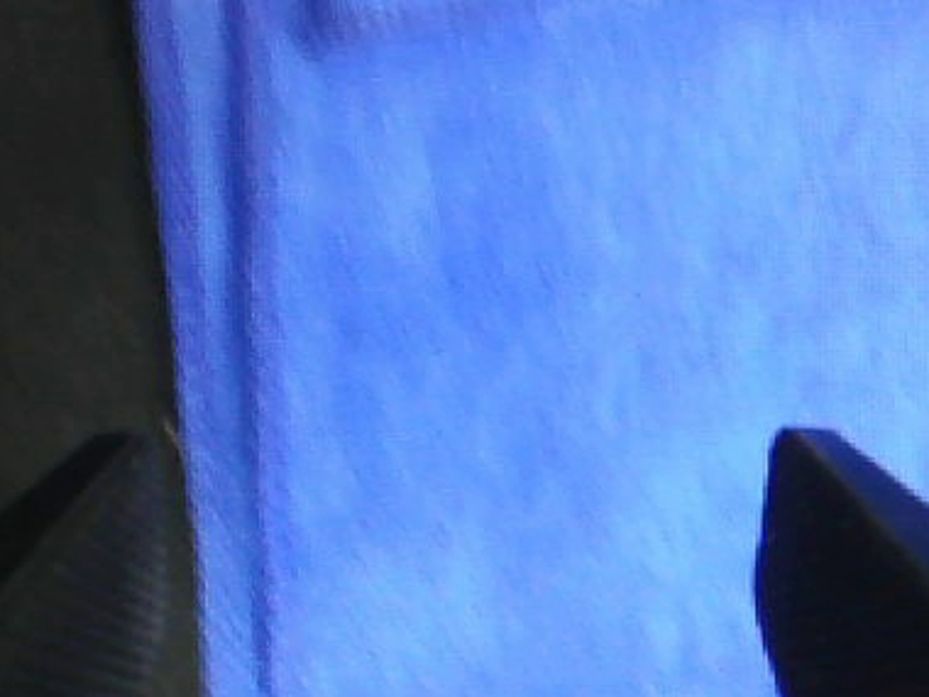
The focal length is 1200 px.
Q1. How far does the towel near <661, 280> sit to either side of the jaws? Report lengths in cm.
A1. right by 3.5

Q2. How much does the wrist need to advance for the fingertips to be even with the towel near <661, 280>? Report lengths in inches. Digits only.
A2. 3.3

